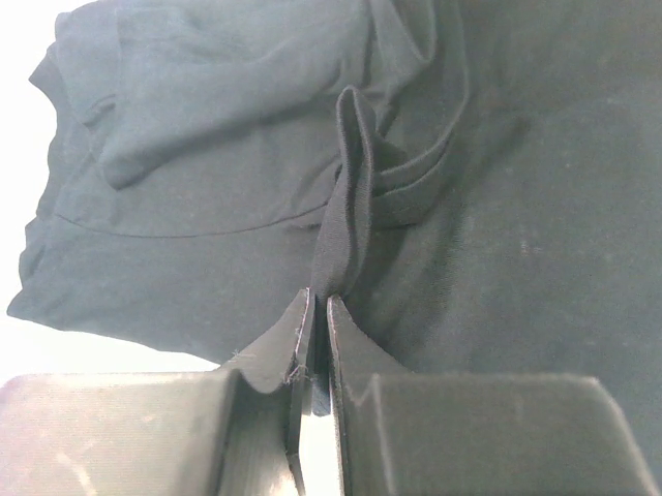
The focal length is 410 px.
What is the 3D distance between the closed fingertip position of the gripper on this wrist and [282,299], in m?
0.074

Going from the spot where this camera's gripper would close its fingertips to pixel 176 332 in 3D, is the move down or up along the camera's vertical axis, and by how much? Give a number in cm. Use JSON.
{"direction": "down", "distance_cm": 3.2}

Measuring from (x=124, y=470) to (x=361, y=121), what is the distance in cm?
14.8

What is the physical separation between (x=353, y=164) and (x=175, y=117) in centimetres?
13.8

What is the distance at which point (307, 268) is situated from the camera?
0.710ft

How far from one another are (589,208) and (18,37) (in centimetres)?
39.9

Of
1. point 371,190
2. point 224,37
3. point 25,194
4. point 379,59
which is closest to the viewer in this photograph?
point 371,190

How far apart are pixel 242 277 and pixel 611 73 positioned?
7.74 inches

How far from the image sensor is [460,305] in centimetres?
17.5

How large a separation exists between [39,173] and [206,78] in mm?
198

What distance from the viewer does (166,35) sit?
0.858 feet

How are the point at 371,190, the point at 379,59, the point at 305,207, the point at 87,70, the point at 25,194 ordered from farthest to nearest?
the point at 25,194
the point at 87,70
the point at 305,207
the point at 379,59
the point at 371,190

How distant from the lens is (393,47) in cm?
18.6

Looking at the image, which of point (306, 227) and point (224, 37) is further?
point (224, 37)

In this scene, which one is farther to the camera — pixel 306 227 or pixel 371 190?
pixel 306 227

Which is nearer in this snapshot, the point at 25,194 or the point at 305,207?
the point at 305,207

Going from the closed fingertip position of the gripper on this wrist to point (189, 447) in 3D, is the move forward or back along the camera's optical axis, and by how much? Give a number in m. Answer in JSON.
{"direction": "back", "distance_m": 0.116}

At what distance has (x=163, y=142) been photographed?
0.246 m

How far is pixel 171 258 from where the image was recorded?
25.9 cm

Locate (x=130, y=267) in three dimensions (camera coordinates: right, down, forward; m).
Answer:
(-0.130, 0.010, 0.274)

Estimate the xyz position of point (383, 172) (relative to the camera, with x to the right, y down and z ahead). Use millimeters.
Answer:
(25, -33, 170)

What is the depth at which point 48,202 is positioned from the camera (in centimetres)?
31.9

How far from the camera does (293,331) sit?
0.103 metres

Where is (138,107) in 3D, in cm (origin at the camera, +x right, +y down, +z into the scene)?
(-12.0, -9.3, 26.1)

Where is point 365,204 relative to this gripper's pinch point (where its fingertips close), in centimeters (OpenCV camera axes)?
(1.8, -3.7, 1.2)

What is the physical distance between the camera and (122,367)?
0.270 meters

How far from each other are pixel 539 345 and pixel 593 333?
2.0 cm
